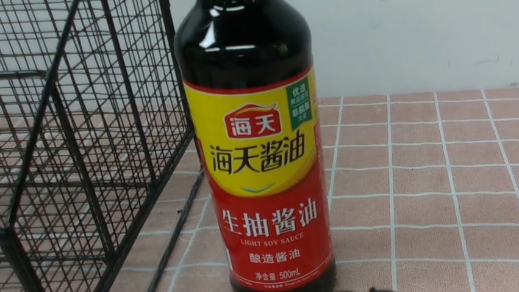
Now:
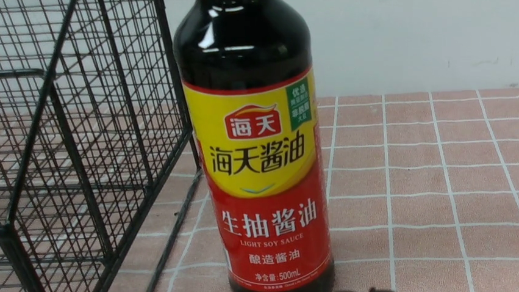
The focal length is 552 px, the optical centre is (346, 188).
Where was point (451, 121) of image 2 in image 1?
[456, 121]
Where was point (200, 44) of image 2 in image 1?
[201, 43]
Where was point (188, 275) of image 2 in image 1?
[189, 274]
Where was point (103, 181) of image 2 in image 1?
[106, 178]
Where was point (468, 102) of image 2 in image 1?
[473, 102]
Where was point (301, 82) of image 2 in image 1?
[301, 82]
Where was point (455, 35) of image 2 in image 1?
[460, 35]
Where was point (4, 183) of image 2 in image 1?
[8, 180]
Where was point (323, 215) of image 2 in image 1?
[324, 215]
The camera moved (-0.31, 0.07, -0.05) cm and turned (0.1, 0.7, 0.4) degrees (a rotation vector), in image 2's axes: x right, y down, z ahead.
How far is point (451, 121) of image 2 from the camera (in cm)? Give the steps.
In image 1: (456, 121)
Lens distortion: small
With the camera's turn undone = (456, 121) rotated by (-0.1, -0.7, -0.4) degrees = (449, 121)
Parallax in x = 449 − 451 = -2 px, too small to triangulate
Depth by eye ≈ 53.4 cm
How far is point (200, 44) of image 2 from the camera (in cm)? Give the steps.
In image 1: (201, 43)
Lens distortion: small
With the camera's turn undone = (201, 43) rotated by (-0.1, -0.7, -0.4) degrees = (193, 45)
Parallax in x = 193 − 200 = -7 px, too small to triangulate
Depth by eye ≈ 22.4 cm
